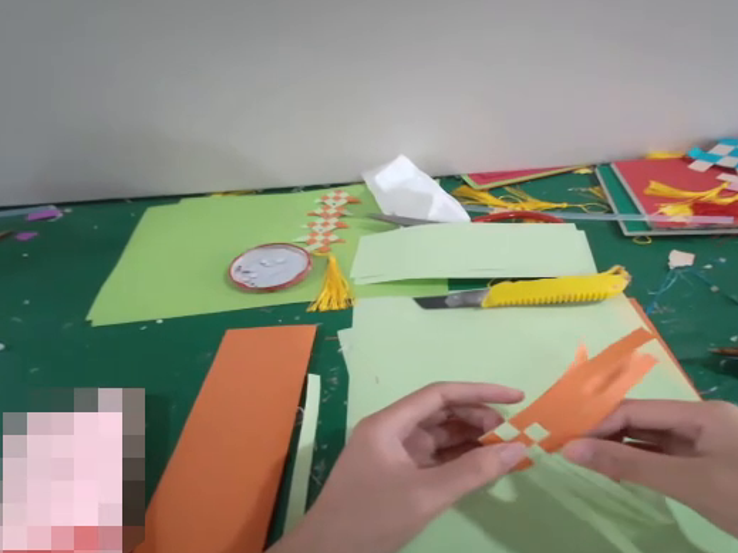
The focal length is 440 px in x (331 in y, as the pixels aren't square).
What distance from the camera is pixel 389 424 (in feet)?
0.67

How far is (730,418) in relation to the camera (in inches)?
6.31

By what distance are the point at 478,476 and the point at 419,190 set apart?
0.34 meters

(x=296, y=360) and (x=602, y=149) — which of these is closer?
(x=296, y=360)

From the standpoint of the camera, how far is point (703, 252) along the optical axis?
1.171 ft

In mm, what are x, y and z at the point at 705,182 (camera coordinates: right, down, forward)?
(338, -127, 412)

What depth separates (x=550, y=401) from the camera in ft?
0.62

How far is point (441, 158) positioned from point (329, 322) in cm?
32.0

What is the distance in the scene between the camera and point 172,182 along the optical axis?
582mm

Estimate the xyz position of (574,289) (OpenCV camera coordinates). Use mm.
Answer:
(163, 14, 331)

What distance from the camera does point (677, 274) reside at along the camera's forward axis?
1.120 feet

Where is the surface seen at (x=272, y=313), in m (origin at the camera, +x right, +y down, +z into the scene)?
(-0.078, 0.042, 0.381)

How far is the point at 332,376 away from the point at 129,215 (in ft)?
1.20

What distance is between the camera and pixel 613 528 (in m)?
0.18

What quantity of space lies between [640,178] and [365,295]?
33.2 centimetres

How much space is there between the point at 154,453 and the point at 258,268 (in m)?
0.21

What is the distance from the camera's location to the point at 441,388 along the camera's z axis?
0.693 ft

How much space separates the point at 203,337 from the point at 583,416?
29.3 cm

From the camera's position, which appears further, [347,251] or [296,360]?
[347,251]

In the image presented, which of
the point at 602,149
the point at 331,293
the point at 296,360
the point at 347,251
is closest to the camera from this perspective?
the point at 296,360

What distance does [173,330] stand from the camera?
0.38 metres

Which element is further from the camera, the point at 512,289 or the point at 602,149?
the point at 602,149

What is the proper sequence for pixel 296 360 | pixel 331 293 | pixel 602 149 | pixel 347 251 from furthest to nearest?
pixel 602 149 → pixel 347 251 → pixel 331 293 → pixel 296 360
